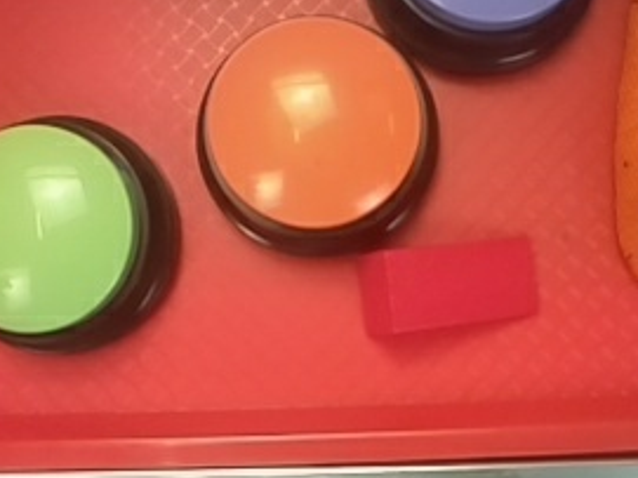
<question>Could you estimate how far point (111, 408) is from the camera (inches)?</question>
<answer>11.6 in</answer>
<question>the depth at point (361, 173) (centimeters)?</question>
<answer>26.8 cm</answer>
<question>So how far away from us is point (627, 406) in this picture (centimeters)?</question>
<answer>27.6 cm</answer>
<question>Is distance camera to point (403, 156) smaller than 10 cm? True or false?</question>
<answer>False</answer>
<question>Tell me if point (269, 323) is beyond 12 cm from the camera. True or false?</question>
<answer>True</answer>
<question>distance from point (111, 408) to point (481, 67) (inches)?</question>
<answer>7.4 in</answer>
